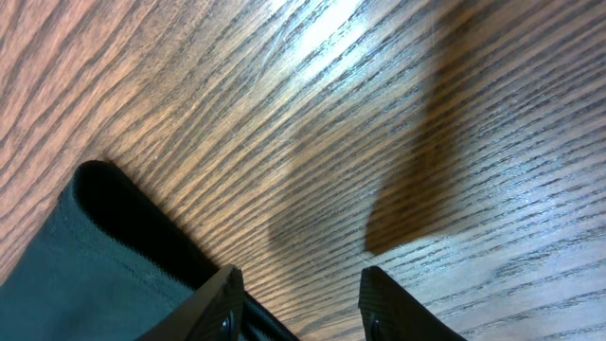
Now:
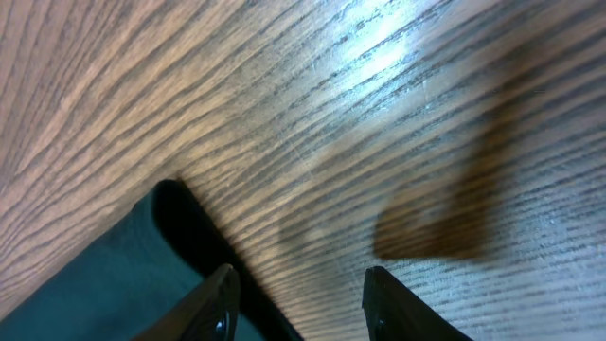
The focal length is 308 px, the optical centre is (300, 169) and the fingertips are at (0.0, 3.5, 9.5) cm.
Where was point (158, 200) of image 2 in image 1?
[81, 182]
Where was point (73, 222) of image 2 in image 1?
[11, 224]
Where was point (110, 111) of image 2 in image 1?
[18, 95]
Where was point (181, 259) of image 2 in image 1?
[117, 240]
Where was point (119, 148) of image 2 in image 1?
[39, 135]
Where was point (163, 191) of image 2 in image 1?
[87, 173]
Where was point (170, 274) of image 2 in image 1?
[113, 258]
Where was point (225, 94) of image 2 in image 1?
[132, 58]
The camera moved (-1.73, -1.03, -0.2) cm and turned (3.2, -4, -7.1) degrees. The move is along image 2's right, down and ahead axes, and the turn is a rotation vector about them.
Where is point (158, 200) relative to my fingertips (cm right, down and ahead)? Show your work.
Match in image 1: (81, 182)
Lens distortion: small
Corrected for the turn = (81, 182) rotated by (-3.2, 4, 7.1) degrees = (111, 174)
Shift in x = 111 − 158 = -47 px
Pixels from centre = 111 − 300 = -189 px
Depth = (focal length × move right − pixels from centre × move ahead) ÷ shift = (308 × (-1.73) − (-189) × (-0.2)) ÷ (-47) = (-532.84 − 37.8) ÷ (-47) = -570.64 ÷ (-47) = 12.1 cm
Right of the camera = (x − centre x) × depth ÷ focal length = (158 − 300) × 12.1 ÷ 308 = -5.6 cm
Down from the camera = (y − centre y) × depth ÷ focal length = (200 − 169) × 12.1 ÷ 308 = 1.2 cm
From the fingertips = (right, down, depth) − fingertips = (-5.6, 1.2, 12.1) − (0.0, 3.5, 9.5) = (-5.6, -2.3, 2.6) cm
If I closed now, would that point be between the fingertips? no
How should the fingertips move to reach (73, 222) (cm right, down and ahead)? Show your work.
Match in image 1: (11, 224)
Lens distortion: small
Corrected for the turn = (11, 224) rotated by (-3.2, 4, 7.1) degrees = (42, 205)
Shift in x = 42 − 73 = -31 px
Pixels from centre = 42 − 300 = -258 px
Depth = (focal length × move right − pixels from centre × move ahead) ÷ shift = (308 × (-1.73) − (-258) × (-0.2)) ÷ (-31) = (-532.84 − 51.6) ÷ (-31) = -584.44 ÷ (-31) = 18.9 cm
Right of the camera ≈ -14.1 cm
Down from the camera ≈ 3.3 cm
From the fingertips = (right, down, depth) − fingertips = (-14.1, 3.3, 18.9) − (0.0, 3.5, 9.5) = (-14.1, -0.2, 9.4) cm
If I closed now, would that point be between the fingertips? no
